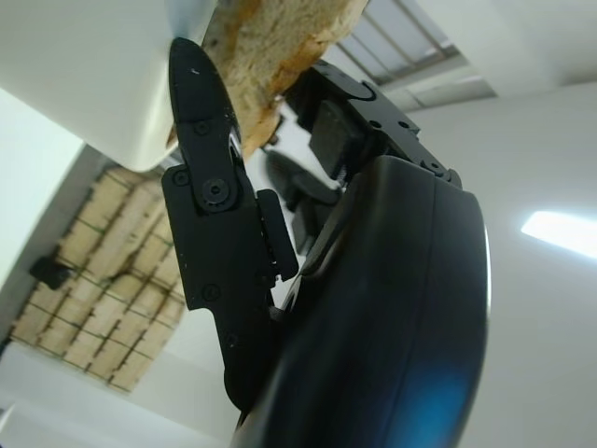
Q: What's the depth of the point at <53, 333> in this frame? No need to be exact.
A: ~10 feet.
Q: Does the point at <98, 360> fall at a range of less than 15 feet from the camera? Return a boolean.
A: True
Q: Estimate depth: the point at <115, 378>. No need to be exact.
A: ~10 feet.
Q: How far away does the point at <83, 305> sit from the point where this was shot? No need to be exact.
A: ~9 feet.
